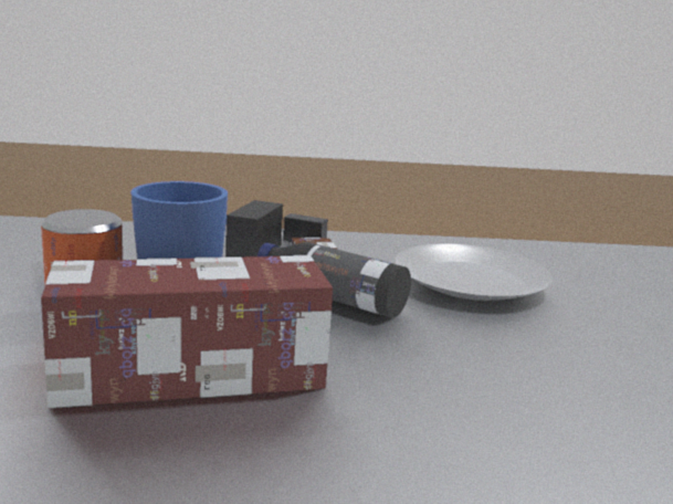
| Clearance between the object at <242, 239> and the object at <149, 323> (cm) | 24.1 |
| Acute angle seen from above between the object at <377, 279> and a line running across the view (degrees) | 32 |
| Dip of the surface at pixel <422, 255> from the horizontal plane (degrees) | 29 |
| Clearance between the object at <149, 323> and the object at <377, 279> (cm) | 9.9 |
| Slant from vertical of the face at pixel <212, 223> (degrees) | 3 |
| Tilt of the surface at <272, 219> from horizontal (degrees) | 89 |
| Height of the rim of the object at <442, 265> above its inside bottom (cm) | 1.6 |
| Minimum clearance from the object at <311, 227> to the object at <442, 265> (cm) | 12.5 |
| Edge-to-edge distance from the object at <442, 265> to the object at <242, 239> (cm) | 17.0 |
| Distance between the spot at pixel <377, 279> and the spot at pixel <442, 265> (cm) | 20.8 |
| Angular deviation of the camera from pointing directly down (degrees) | 72 |
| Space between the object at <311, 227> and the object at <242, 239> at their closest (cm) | 2.4 |
